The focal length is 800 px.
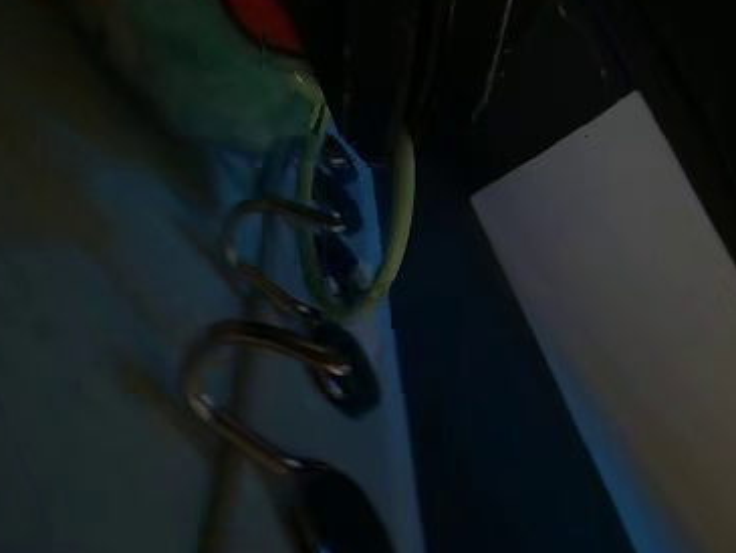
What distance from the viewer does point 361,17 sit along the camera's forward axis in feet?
0.26

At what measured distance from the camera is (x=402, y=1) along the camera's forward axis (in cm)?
7.9

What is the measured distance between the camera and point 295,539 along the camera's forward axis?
3.41 inches

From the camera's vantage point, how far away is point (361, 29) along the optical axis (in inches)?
3.22
